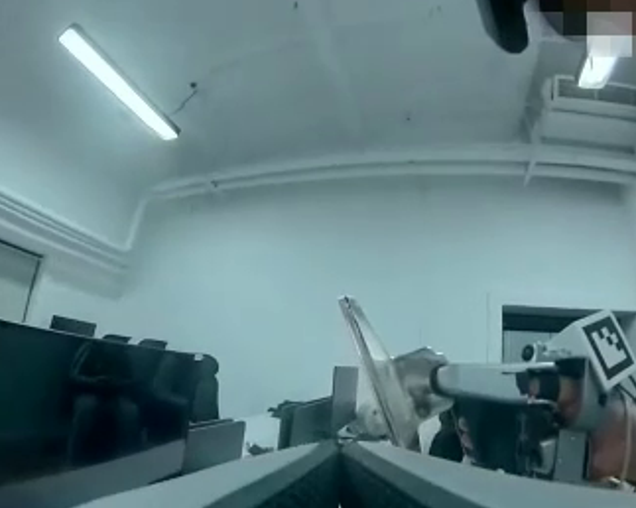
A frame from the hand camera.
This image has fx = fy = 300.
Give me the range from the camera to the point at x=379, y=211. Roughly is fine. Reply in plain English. Looks like 2.7 m.
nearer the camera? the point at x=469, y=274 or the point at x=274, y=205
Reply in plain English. The point at x=469, y=274 is closer to the camera.
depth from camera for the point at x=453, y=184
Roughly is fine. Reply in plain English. 2.6 m from the camera.
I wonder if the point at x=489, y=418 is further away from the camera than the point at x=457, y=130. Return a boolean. false
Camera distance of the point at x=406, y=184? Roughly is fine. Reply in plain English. Close to 2.7 m.
